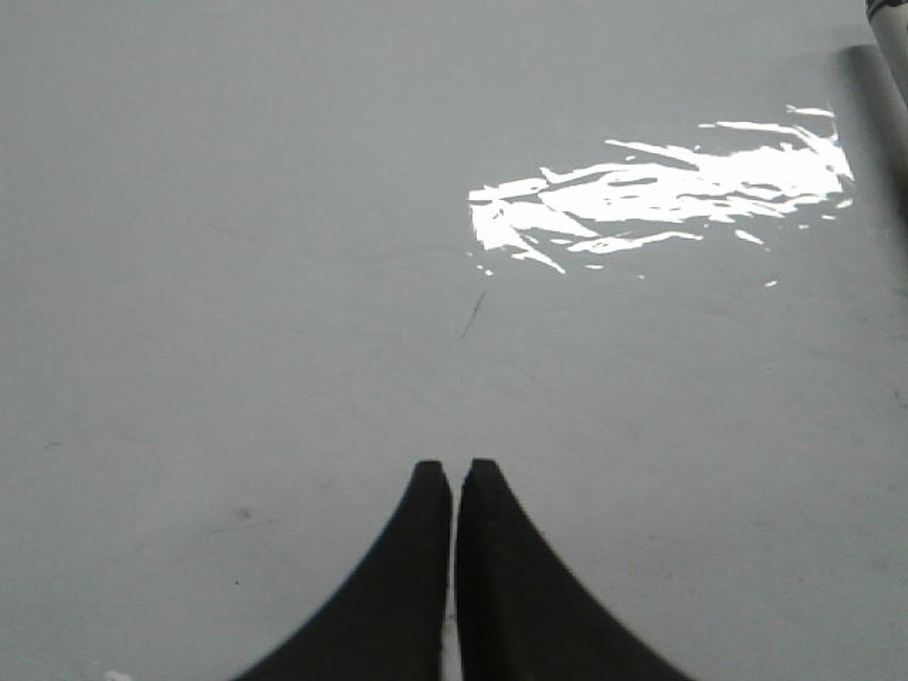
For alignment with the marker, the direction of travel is right.
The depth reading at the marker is 21.9 cm.
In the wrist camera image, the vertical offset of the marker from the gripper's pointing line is 7.5 cm up.
